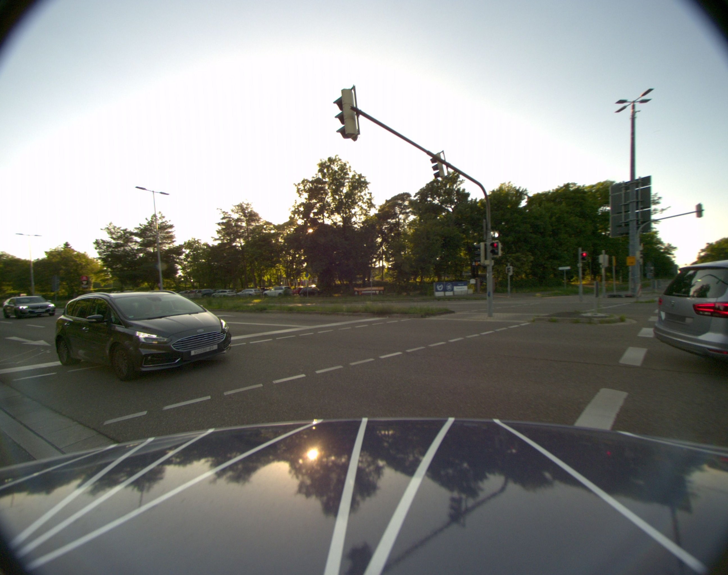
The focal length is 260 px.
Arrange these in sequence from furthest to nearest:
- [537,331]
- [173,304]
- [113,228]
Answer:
[113,228] > [537,331] > [173,304]

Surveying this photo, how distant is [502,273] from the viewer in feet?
113

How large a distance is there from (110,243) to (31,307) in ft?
94.5

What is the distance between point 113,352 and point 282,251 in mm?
51351

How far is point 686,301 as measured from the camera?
3.47 m

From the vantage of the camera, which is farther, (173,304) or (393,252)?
(393,252)

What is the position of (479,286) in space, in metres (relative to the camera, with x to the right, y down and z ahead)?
(17.22, -0.59, 38.74)

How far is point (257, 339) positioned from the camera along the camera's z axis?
8.45 m

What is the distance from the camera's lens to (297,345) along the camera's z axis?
7.36 m

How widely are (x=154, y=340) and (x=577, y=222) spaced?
169 feet

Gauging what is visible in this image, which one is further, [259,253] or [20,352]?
[259,253]

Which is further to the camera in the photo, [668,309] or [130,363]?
[130,363]

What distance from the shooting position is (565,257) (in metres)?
35.2

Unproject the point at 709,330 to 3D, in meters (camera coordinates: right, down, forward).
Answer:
(4.48, 0.52, 3.33)

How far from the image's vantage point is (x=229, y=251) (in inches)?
2296

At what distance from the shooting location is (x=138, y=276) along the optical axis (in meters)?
41.4

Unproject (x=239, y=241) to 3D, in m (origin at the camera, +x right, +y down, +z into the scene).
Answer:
(-27.47, -10.71, 55.98)

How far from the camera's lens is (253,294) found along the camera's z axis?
42.0 metres

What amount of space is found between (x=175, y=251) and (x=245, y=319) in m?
44.7

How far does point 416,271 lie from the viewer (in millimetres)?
28959

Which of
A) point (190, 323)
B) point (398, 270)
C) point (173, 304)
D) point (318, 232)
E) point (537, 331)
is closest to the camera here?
point (190, 323)

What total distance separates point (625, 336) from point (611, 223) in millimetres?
23407

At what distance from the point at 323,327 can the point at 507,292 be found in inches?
1122
